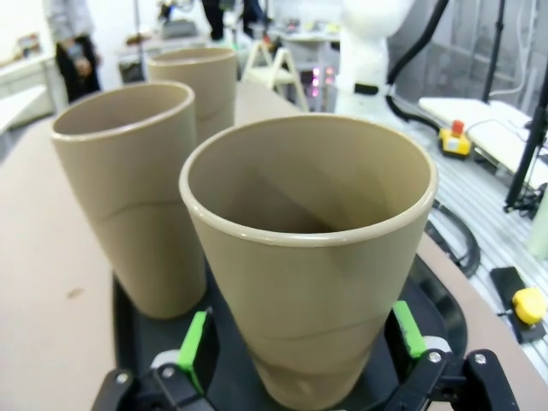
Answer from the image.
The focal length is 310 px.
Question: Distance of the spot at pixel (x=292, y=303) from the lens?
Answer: Roughly 3.2 inches

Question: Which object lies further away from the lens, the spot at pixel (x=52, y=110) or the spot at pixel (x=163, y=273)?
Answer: The spot at pixel (x=52, y=110)

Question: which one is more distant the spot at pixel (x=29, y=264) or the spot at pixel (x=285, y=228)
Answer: The spot at pixel (x=29, y=264)

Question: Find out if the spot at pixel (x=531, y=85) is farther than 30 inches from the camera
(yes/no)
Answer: Yes

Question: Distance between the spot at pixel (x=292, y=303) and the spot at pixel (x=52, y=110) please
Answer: Roughly 149.7 inches

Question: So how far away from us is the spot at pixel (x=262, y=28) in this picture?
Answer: Roughly 86.6 inches

